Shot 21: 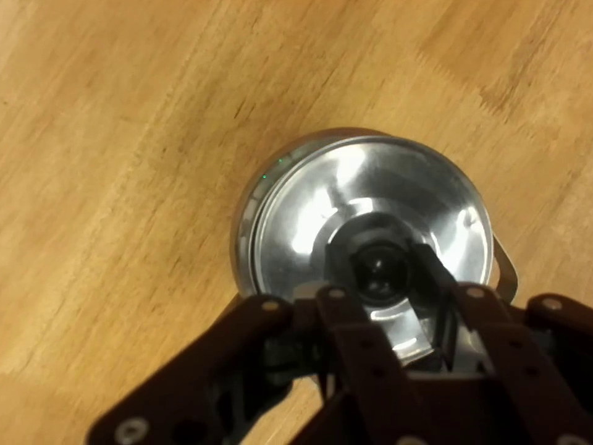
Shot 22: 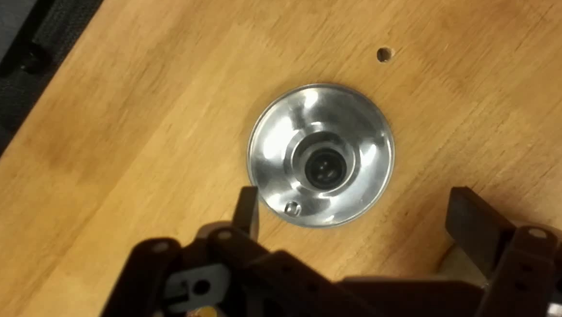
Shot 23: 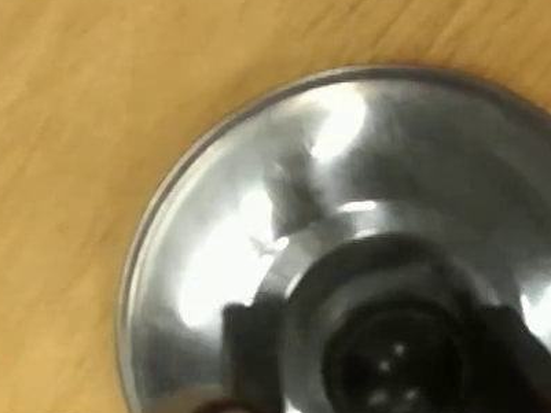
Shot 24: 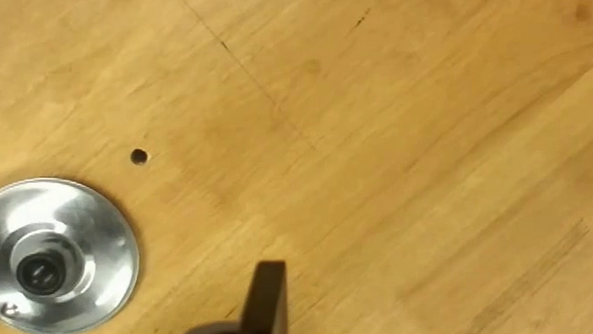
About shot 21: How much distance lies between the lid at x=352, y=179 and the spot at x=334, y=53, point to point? 112 mm.
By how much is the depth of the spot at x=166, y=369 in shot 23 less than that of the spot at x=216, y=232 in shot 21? 79 mm.
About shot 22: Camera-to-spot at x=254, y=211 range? 133 mm.
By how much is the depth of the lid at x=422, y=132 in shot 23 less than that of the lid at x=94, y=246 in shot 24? 183 mm.
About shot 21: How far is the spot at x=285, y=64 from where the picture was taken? 255 mm.
